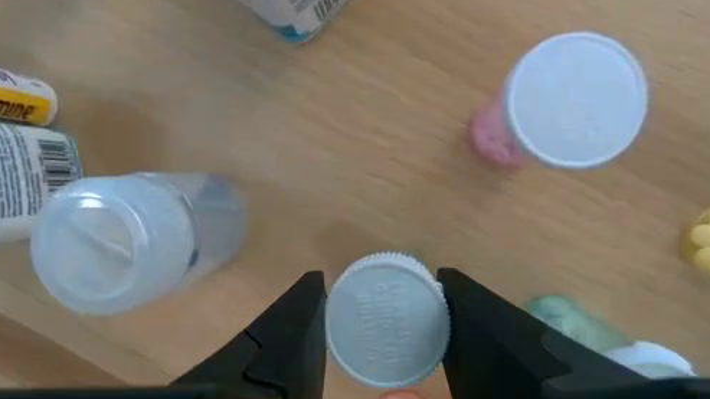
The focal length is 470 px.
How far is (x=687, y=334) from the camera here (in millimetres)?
151

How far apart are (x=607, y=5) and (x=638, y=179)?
5.6cm

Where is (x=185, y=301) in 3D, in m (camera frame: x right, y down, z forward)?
(-0.061, 0.037, 0.165)

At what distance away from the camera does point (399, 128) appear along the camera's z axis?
0.158 metres

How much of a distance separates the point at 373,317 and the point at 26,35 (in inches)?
6.63

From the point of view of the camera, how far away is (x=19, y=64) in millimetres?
169

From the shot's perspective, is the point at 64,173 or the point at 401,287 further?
the point at 64,173

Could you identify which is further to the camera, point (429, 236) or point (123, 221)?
point (429, 236)

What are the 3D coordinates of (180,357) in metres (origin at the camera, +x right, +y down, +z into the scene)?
(-0.063, 0.057, 0.166)

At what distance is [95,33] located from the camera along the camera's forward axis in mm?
167

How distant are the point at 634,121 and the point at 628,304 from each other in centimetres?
8.6

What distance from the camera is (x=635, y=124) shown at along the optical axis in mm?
91

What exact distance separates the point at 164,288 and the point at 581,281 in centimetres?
12.8

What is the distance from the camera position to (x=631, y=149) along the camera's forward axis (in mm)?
151

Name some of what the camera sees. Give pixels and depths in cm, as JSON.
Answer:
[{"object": "white-capped bottle", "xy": [388, 319], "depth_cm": 9.5}]

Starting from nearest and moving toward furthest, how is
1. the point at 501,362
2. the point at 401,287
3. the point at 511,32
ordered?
the point at 501,362
the point at 401,287
the point at 511,32

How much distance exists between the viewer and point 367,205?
0.524 feet

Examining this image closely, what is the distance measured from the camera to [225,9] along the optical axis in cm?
16.2
